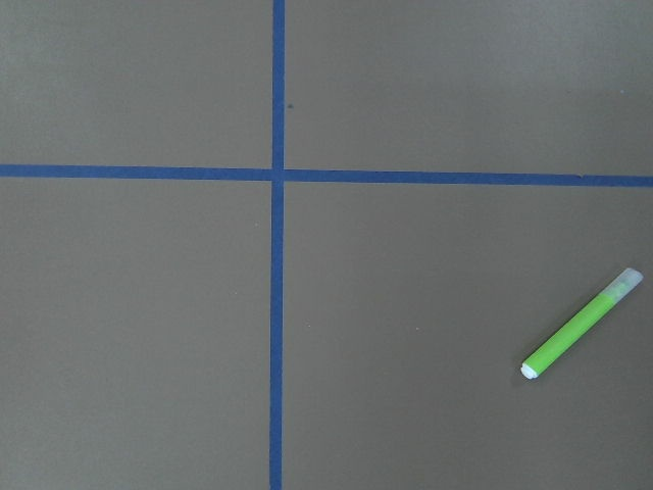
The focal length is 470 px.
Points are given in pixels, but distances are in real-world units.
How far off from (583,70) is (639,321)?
232 millimetres

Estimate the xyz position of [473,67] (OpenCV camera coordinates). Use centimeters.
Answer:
(13.1, -15.9, 42.1)

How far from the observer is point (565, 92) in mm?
427

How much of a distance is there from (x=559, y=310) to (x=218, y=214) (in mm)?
308

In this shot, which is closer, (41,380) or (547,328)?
(41,380)

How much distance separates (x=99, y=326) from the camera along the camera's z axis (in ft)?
1.256

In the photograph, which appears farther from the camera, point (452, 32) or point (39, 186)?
point (452, 32)

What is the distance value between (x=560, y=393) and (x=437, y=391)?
0.366 ft

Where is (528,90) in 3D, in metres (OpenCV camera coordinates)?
(0.181, -0.141, 0.424)

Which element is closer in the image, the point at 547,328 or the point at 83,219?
the point at 83,219

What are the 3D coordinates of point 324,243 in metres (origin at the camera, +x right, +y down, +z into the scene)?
(-0.001, -0.003, 0.402)

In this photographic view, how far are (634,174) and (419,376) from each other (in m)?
0.269

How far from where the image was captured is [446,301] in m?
0.409

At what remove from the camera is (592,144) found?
42.8 centimetres

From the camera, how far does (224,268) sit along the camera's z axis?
1.292 feet

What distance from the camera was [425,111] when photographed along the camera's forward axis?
0.415 metres

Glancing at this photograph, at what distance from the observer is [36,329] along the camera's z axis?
378mm

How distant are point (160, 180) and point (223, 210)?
57 millimetres

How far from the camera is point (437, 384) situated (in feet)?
1.330

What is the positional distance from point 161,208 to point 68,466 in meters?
0.218

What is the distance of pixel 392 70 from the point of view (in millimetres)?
414
